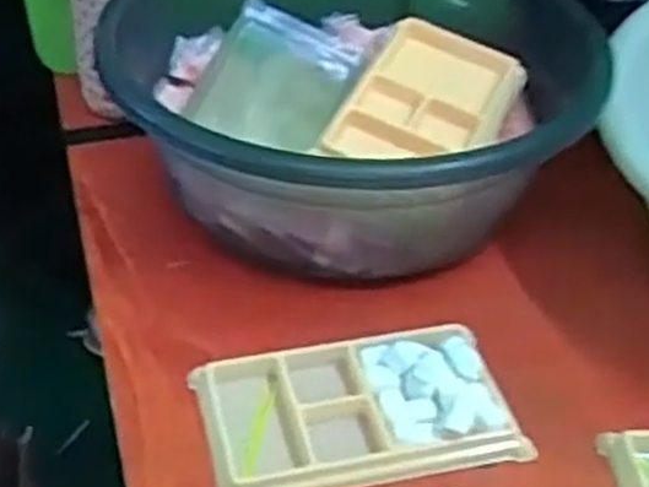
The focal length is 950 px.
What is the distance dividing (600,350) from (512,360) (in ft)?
0.225

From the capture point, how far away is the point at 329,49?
0.574m

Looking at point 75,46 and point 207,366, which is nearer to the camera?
point 207,366

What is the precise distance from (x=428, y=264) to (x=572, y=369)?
0.091m

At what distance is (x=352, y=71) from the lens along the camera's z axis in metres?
0.579

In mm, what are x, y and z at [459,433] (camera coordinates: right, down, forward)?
(57, 80, 404)

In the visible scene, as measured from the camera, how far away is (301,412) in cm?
41.7

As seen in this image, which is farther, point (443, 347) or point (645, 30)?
point (645, 30)

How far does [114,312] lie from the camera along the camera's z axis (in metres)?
0.472

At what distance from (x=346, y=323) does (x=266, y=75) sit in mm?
185

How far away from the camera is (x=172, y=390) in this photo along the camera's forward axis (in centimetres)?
44.3

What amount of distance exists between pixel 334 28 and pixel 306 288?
18.7cm

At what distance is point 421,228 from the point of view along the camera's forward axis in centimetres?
46.9

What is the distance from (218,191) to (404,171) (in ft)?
0.351

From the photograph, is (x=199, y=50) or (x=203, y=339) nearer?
(x=203, y=339)

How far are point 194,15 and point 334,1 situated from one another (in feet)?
0.296

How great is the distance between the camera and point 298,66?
0.568 metres

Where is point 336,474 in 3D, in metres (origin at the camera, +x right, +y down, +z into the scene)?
(0.005, 0.097, 0.401)

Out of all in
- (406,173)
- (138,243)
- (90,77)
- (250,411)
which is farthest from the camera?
(90,77)

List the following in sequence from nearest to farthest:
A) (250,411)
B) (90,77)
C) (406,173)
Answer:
(406,173), (250,411), (90,77)

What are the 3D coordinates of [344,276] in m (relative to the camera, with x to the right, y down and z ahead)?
(0.010, 0.017, 0.487)

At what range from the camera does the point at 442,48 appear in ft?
1.762

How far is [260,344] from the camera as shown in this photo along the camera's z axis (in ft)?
1.471
